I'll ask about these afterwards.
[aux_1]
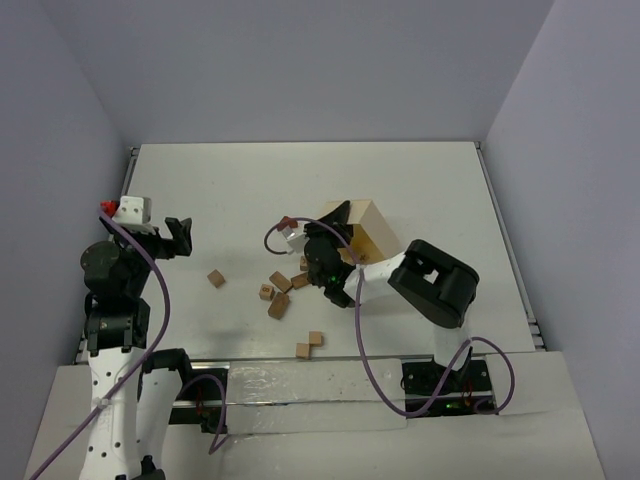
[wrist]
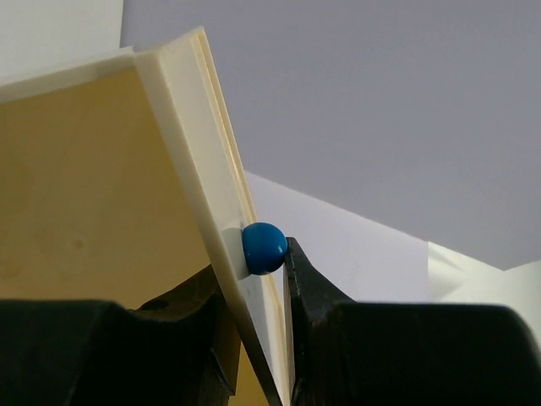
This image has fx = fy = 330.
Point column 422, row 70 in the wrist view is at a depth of four hundred eighty-four millimetres.
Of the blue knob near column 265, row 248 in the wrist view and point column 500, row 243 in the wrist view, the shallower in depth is the blue knob near column 265, row 248 in the wrist view.
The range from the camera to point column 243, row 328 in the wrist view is ninety-eight millimetres.
